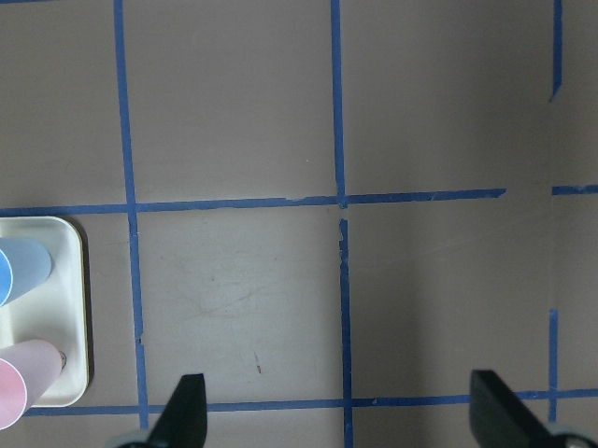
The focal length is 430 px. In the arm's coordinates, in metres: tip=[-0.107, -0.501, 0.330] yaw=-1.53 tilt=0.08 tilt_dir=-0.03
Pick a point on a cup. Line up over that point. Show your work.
Cup: pixel (25, 261)
Going straight down, the gripper lands at: (313, 267)
Gap right in the image ~ -0.297 m
Gap up in the image ~ 0.017 m
Image right, in the arm's axes = (cos(yaw), sin(yaw)) = (cos(-1.53), sin(-1.53)) = (0.041, -0.999)
Image up, in the arm's axes = (-sin(yaw), cos(yaw)) = (0.999, 0.041)
Move = gap right * image right + gap up * image up = -0.297 * (0.041, -0.999) + 0.017 * (0.999, 0.041) = (0.005, 0.297) m
Goal = tip + move = (-0.107, -0.501) + (0.005, 0.297) = (-0.102, -0.204) m
Distance to move = sqrt(0.005**2 + 0.297**2) = 0.297 m
Lined up to begin with (within 0.02 m)? 0.297 >= 0.02, so no
